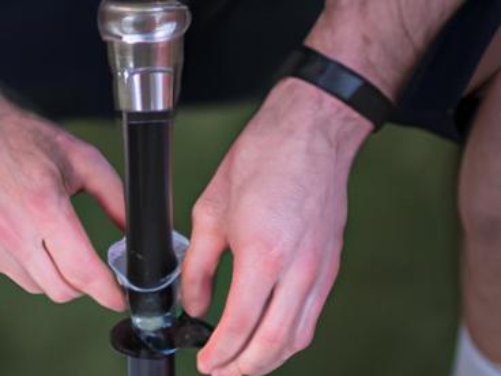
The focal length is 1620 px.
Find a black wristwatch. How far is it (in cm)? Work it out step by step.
Pixel: (338, 83)
Edges: (289, 56), (391, 112)
Apparent size = sqrt((391 - 289)^2 + (112 - 56)^2) = 116 px
Physical size ≈ 7.8 cm
Depth = focal length * physical size / apparent size = 1620 * 7.8 / 116 = 108.9 cm
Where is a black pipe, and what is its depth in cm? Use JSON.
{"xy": [153, 312], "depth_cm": 98.9}
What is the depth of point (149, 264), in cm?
97.4
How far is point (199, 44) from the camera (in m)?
1.410
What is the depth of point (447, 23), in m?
1.134
